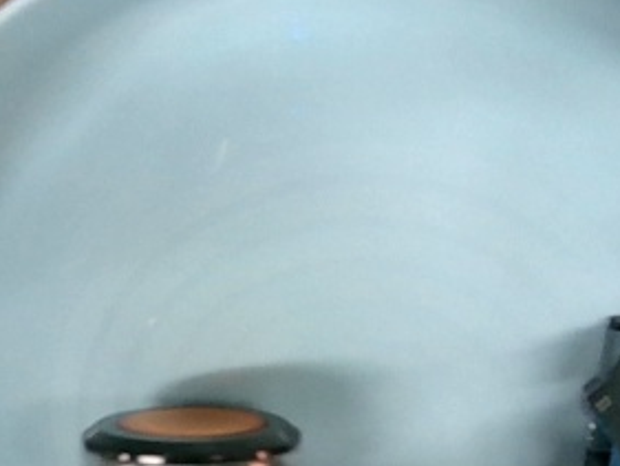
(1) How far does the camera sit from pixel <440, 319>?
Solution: That's 14.4cm.
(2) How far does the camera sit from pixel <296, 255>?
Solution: That's 14.1cm.
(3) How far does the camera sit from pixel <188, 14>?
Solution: That's 12.8cm.
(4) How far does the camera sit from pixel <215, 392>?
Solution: That's 14.9cm.
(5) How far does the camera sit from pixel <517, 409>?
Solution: That's 14.9cm.
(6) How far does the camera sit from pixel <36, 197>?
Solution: That's 13.8cm.
